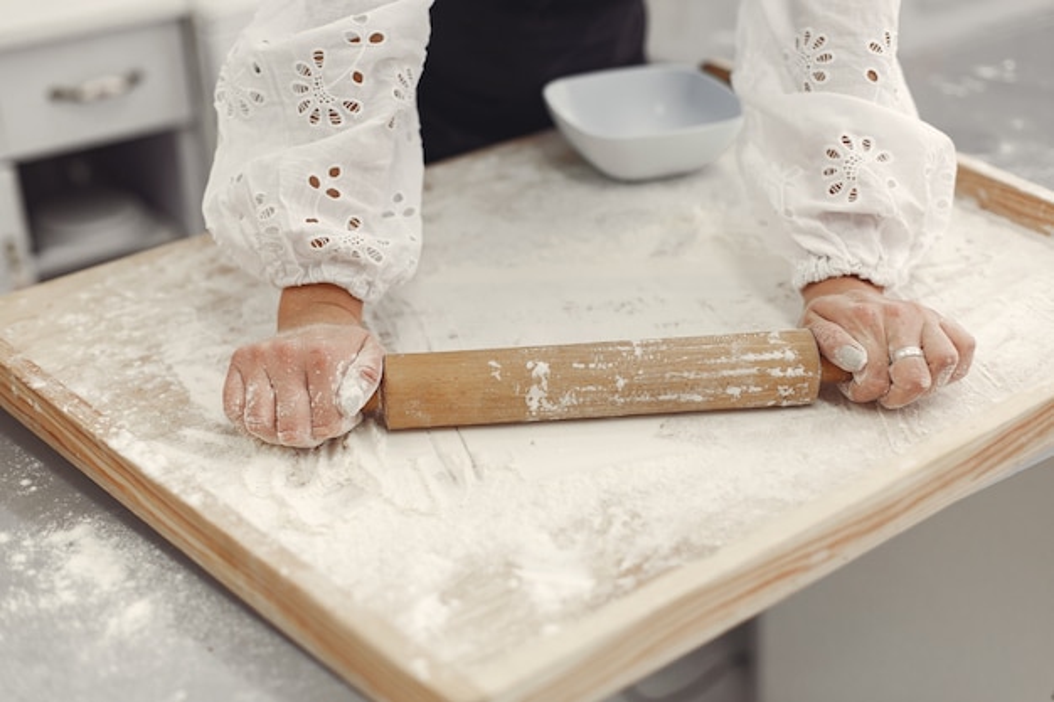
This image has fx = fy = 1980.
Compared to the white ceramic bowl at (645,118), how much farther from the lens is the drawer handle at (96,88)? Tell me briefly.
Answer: 0.38 m more distance.
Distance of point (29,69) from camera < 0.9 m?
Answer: no
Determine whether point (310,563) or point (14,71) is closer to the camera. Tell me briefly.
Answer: Point (310,563), it seems.
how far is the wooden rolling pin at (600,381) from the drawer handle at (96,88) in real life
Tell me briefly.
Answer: Around 1.03 m.
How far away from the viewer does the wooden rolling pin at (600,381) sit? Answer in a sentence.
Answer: It's 1.32 m away.
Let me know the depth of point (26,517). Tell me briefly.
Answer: 1.32 m.
